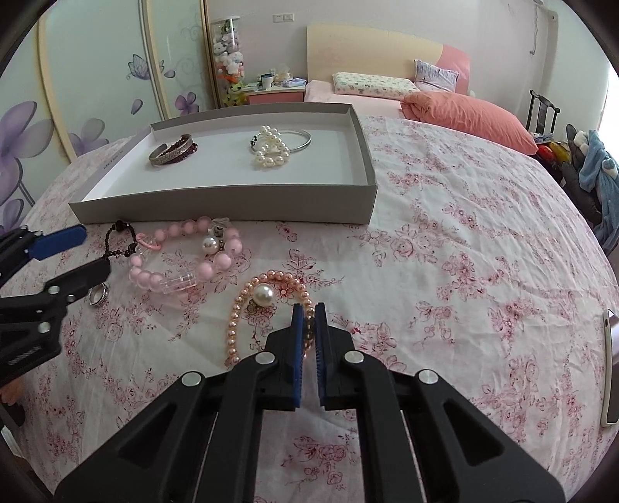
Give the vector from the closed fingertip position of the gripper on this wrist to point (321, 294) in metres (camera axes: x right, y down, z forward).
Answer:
(0.006, -0.011, 0.009)

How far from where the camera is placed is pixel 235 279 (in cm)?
14.6

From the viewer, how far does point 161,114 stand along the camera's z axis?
1.155 m

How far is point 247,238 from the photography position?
16.7 cm

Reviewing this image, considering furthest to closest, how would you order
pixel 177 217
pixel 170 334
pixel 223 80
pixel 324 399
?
1. pixel 223 80
2. pixel 177 217
3. pixel 170 334
4. pixel 324 399

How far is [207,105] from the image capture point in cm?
170.3

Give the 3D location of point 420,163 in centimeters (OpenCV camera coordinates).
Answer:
(12.6, -9.9, 23.7)

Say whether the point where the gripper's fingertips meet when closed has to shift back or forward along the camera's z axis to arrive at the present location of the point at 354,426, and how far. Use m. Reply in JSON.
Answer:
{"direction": "back", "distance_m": 0.039}

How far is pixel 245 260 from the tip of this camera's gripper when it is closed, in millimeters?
59

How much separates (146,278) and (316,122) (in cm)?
27.5

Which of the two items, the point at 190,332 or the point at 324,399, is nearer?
the point at 324,399

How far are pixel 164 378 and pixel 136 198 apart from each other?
0.142m

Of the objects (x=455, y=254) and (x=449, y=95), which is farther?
(x=449, y=95)

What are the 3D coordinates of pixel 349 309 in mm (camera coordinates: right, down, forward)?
(23, 33, 131)

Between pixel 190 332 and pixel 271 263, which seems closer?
pixel 190 332

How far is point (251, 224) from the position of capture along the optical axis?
0.175m

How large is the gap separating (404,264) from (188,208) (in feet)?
0.533

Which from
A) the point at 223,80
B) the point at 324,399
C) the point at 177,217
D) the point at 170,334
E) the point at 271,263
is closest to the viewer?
the point at 324,399

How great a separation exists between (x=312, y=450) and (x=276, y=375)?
0.056 meters

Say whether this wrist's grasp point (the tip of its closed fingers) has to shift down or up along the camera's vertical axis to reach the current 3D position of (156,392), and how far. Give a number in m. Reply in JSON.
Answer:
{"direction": "down", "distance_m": 0.043}

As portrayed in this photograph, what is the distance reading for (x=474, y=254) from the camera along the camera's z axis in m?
0.154

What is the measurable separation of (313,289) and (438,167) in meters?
0.211

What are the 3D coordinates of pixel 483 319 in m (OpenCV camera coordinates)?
(0.113, 0.044, 0.120)

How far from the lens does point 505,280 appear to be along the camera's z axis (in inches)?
5.39

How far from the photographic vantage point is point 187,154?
0.255 metres

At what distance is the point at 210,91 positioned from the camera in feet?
5.550

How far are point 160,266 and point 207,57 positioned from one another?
2.295 m
